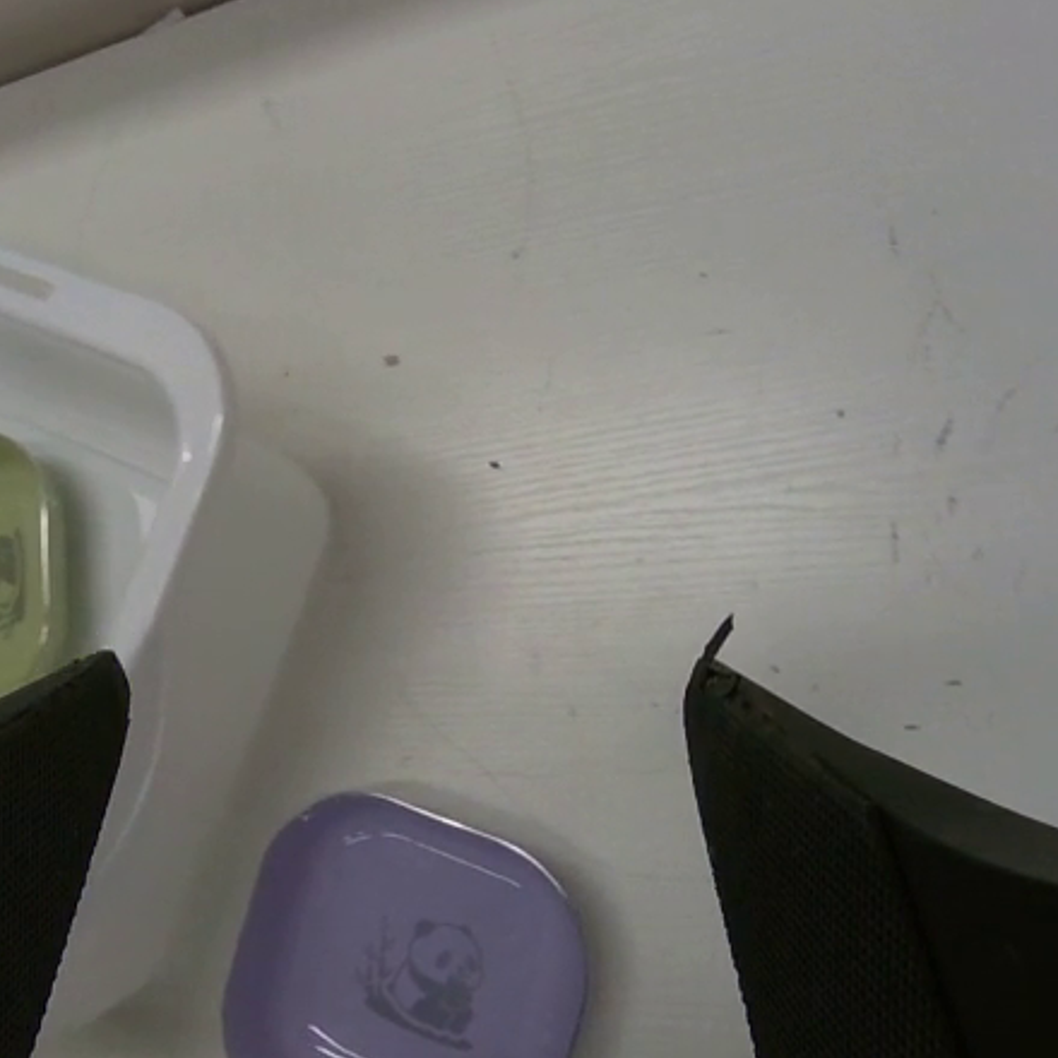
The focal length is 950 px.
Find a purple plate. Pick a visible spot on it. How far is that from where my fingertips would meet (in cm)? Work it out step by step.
Where the fingertips would meet: at (403, 677), depth ≈ 14.9 cm
Purple plate: at (407, 979), depth ≈ 39.9 cm
Ahead = object depth − fingertip depth = 39.9 − 14.9 = 25.0 cm
Right of the fingertips ≈ -0.9 cm
Down from the fingertips ≈ 15.7 cm
Total distance = √(ahead² + right² + down²) = √(25.0² + (-0.9)² + 15.7²) = 29.5 cm
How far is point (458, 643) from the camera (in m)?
0.410
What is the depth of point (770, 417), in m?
0.375
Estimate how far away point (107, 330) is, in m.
0.311
